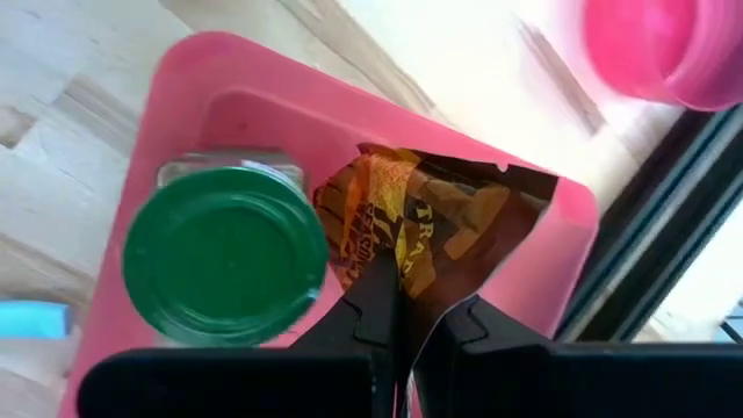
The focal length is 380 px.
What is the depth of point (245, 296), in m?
0.088
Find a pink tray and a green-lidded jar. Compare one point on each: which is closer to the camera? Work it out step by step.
Pink tray: pixel (186, 81), depth ~ 17.1 cm
Green-lidded jar: pixel (224, 256), depth ~ 8.6 cm
Comparison: 8.6 < 17.1
Answer: green-lidded jar
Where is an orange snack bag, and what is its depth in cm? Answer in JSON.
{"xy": [406, 226], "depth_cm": 9.9}
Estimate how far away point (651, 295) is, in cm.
26.2
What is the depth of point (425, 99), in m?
0.206
